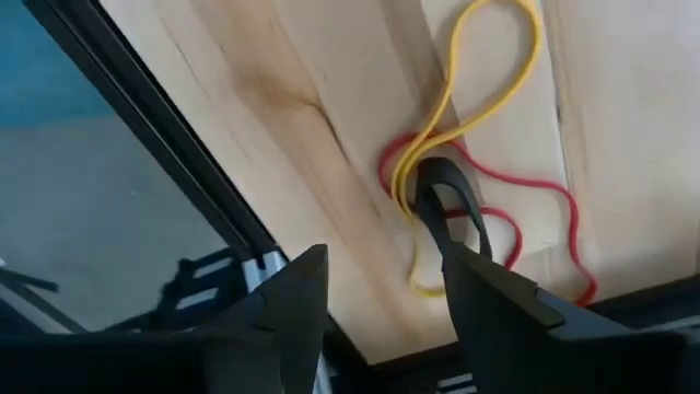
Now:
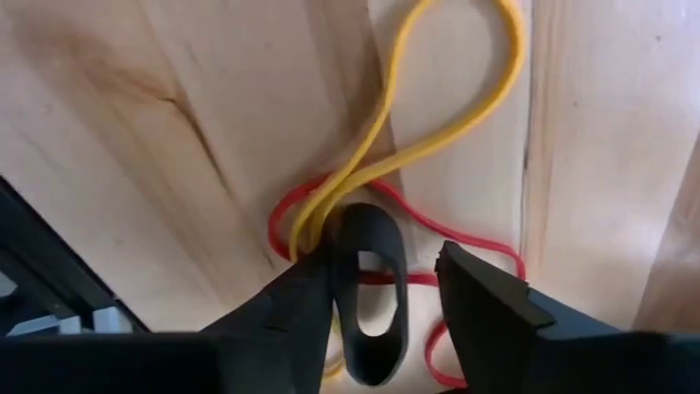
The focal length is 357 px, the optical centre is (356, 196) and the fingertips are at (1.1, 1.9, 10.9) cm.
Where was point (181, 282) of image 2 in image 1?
[318, 229]
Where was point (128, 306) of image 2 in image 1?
[283, 251]
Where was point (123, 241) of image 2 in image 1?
[283, 203]
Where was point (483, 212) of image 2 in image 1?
[532, 159]
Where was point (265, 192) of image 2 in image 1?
[371, 156]
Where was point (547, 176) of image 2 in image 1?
[580, 128]
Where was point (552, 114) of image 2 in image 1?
[573, 77]
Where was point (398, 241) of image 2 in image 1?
[467, 184]
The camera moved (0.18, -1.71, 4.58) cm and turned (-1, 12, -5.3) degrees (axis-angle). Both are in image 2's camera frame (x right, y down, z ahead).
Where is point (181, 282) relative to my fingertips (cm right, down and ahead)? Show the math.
In image 1: (318, 229)
Lens distortion: small
Corrected for the turn = (318, 229) rotated by (1, -12, 5.3) degrees = (237, 217)
Shift in y = 217 - 282 = -65 px
Pixels from centre = 217 - 196 = 21 px
Depth = (focal length * move down - pixels from centre * move ahead) / shift = (357 * (-1.71) - 21 * 4.58) / (-65) = (-610.47 - 96.18) / (-65) = -706.65 / (-65) = 10.9 cm
Right of the camera = (x - centre x) * depth / focal length = (181 - 356) * 10.9 / 357 = -5.3 cm
Down from the camera = (y - centre y) * depth / focal length = (282 - 196) * 10.9 / 357 = 2.6 cm
Offset = (right, down, depth) - fingertips = (-5.3, 2.6, 10.9) - (1.1, 1.9, 10.9) = (-6.4, 0.7, 0.0) cm
Between the fingers? no
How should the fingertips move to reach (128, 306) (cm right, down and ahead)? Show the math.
In image 1: (283, 251)
Lens distortion: small
Corrected for the turn = (283, 251) rotated by (1, -12, 5.3) degrees = (196, 237)
Shift in y = 237 - 306 = -69 px
Pixels from centre = 237 - 196 = 41 px
Depth = (focal length * move down - pixels from centre * move ahead) / shift = (357 * (-1.71) - 41 * 4.58) / (-69) = (-610.47 - 187.78) / (-69) = -798.25 / (-69) = 11.6 cm
Right of the camera = (x - centre x) * depth / focal length = (128 - 356) * 11.6 / 357 = -7.4 cm
Down from the camera = (y - centre y) * depth / focal length = (306 - 196) * 11.6 / 357 = 3.6 cm
Offset = (right, down, depth) - fingertips = (-7.4, 3.6, 11.6) - (1.1, 1.9, 10.9) = (-8.5, 1.7, 0.7) cm
Between the fingers? no
